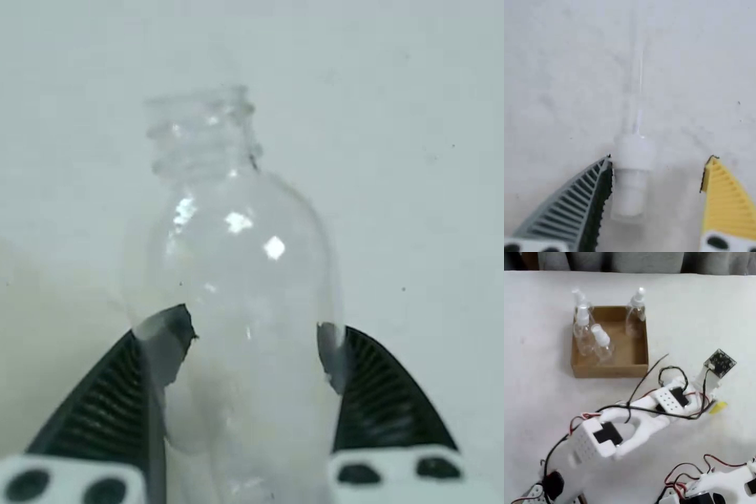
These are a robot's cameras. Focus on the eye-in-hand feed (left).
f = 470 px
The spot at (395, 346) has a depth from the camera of 17.4 centimetres.
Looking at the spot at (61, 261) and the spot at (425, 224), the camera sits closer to the spot at (61, 261).
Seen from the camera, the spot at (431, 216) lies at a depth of 19.5 centimetres.
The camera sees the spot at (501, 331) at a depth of 18.8 centimetres.
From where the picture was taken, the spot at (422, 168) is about 20.2 centimetres away.
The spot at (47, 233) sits 15.6 centimetres from the camera.
